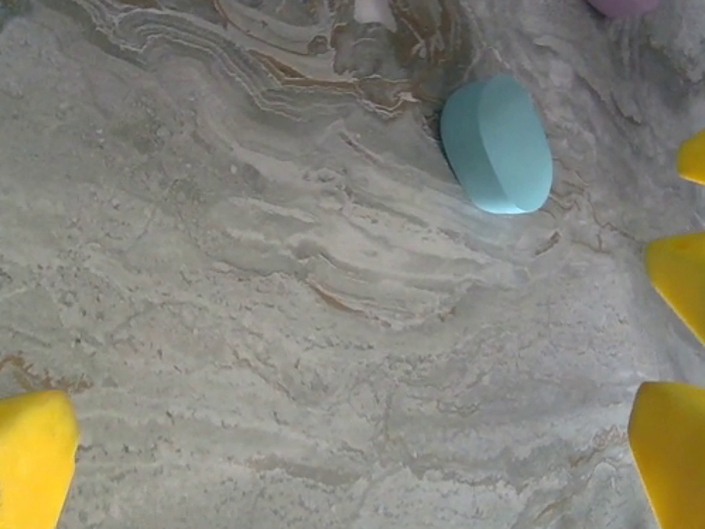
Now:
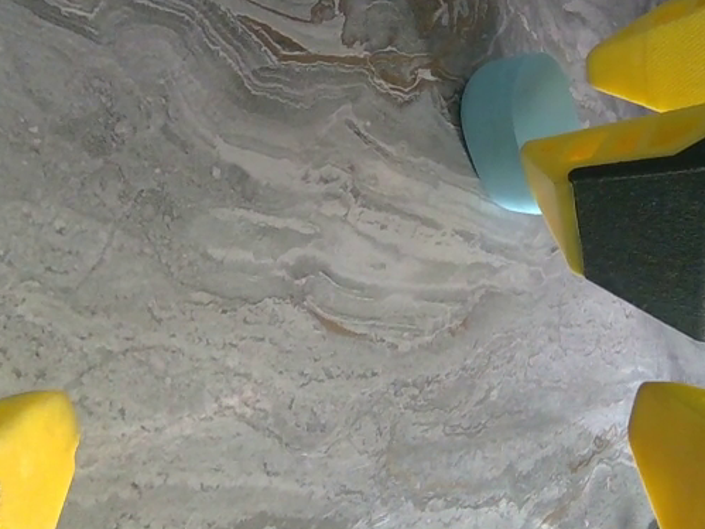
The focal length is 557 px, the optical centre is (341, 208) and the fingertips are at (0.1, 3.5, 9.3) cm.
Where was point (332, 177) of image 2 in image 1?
[328, 177]
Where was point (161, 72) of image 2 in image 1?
[191, 92]
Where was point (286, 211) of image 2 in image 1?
[290, 203]
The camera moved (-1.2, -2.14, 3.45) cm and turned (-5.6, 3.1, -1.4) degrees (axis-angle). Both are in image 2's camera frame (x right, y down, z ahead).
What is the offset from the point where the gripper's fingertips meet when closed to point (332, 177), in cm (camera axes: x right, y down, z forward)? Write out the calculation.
In image 1: (328, 177)
Lens distortion: small
Without the rotation = (328, 177) rotated by (5.6, -3.1, 1.4) degrees = (299, 121)
Parallax in y = 121 - 177 = -56 px
Pixels from centre = 121 - 208 = -87 px
Depth = (focal length * move down - pixels from centre * move ahead) / parallax = (557 * (-2.14) - (-87) * 3.45) / (-56) = (-1191.98 - (-300.15)) / (-56) = -891.83 / (-56) = 15.9 cm
Right of the camera = (x - centre x) * depth / focal length = (332 - 341) * 15.9 / 557 = -0.3 cm
Down from the camera = (y - centre y) * depth / focal length = (177 - 208) * 15.9 / 557 = -0.9 cm
From the fingertips = (right, down, depth) - fingertips = (-0.3, -0.9, 15.9) - (0.1, 3.5, 9.3) = (-0.4, -4.4, 6.6) cm
Between the fingers? no
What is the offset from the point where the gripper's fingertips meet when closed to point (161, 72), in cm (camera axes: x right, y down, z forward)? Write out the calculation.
In image 1: (191, 92)
Lens distortion: small
Without the rotation = (191, 92) rotated by (5.6, -3.1, 1.4) degrees = (157, 27)
Parallax in y = 27 - 72 = -45 px
Pixels from centre = 27 - 208 = -181 px
Depth = (focal length * move down - pixels from centre * move ahead) / parallax = (557 * (-2.14) - (-181) * 3.45) / (-45) = (-1191.98 - (-624.45)) / (-45) = -567.53 / (-45) = 12.6 cm
Right of the camera = (x - centre x) * depth / focal length = (161 - 341) * 12.6 / 557 = -4.1 cm
Down from the camera = (y - centre y) * depth / focal length = (72 - 208) * 12.6 / 557 = -3.1 cm
From the fingertips = (right, down, depth) - fingertips = (-4.1, -3.1, 12.6) - (0.1, 3.5, 9.3) = (-4.2, -6.6, 3.3) cm
Between the fingers? no
